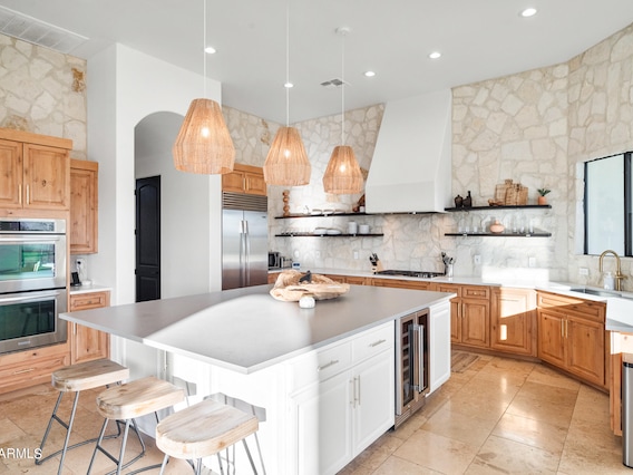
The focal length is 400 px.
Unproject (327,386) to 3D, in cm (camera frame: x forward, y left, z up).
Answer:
(217, -6, -81)

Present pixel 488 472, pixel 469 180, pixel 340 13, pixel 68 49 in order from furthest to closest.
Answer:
pixel 469 180 → pixel 68 49 → pixel 340 13 → pixel 488 472

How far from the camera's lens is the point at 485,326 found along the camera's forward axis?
4785mm

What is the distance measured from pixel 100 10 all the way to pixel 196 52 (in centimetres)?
105

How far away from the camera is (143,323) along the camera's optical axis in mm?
2356

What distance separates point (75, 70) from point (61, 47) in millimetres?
285

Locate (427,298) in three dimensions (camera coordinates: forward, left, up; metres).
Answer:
(3.34, -0.93, -0.51)

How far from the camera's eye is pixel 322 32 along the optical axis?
401 cm

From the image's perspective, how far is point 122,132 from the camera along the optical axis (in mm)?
4329

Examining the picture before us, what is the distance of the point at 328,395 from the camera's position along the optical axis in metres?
2.18

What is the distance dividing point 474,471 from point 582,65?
4.50 meters

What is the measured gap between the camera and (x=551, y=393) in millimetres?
3697

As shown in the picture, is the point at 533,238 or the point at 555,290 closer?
the point at 555,290

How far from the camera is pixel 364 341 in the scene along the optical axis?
2504mm

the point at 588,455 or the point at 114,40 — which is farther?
the point at 114,40

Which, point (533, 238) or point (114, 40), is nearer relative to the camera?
point (114, 40)

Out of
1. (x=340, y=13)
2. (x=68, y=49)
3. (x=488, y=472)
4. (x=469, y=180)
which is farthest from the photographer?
(x=469, y=180)

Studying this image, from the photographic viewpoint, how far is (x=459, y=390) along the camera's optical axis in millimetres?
3723

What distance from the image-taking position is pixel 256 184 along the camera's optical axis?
5876 mm

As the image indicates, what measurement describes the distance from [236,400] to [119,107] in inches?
140

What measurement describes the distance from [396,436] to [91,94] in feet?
15.4

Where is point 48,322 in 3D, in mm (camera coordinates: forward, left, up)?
(3816, 2555, -813)

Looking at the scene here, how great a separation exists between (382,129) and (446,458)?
455cm
